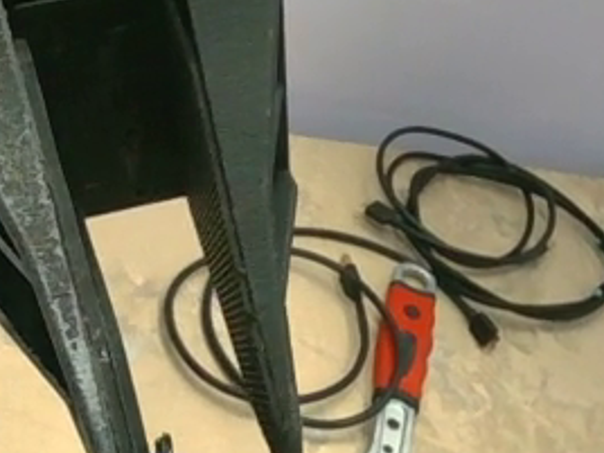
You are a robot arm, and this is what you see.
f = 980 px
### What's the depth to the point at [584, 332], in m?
Roughly 0.737m.

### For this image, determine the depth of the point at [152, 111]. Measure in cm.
Roughly 19.4cm.

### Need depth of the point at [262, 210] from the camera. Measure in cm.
Close to 15.2cm.

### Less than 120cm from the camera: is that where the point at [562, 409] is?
Yep

